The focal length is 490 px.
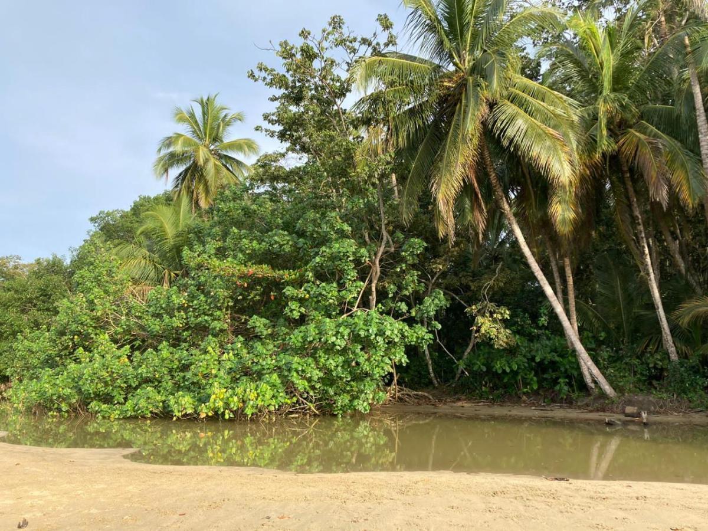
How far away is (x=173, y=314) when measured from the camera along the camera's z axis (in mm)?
12109

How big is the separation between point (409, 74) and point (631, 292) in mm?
7861

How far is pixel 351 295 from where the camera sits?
1084cm

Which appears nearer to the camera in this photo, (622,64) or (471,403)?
(622,64)

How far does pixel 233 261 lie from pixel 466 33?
7.10 meters

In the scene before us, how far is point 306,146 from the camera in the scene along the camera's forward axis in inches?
555

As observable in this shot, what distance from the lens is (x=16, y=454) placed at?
6930 millimetres

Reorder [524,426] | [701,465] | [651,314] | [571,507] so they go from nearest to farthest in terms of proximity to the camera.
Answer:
[571,507] < [701,465] < [524,426] < [651,314]

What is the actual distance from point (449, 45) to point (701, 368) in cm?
910

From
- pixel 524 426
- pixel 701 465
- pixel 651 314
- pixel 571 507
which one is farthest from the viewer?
pixel 651 314

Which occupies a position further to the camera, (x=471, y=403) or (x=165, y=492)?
(x=471, y=403)

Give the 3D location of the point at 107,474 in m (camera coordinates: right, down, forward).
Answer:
(-2.81, 2.38, 5.60)

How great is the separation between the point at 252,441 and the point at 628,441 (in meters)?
6.23

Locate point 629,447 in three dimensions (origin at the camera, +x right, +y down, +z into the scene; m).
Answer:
(4.27, 2.83, 7.64)

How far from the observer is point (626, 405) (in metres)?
10.6

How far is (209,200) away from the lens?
20.7 meters

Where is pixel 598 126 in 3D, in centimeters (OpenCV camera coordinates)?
(496, -282, 998)

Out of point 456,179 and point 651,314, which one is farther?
point 651,314

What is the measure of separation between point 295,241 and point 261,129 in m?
4.22

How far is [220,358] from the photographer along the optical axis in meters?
10.4

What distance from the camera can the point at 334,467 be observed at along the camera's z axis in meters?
6.58

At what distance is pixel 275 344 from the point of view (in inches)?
424

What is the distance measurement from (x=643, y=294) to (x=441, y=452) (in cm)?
806
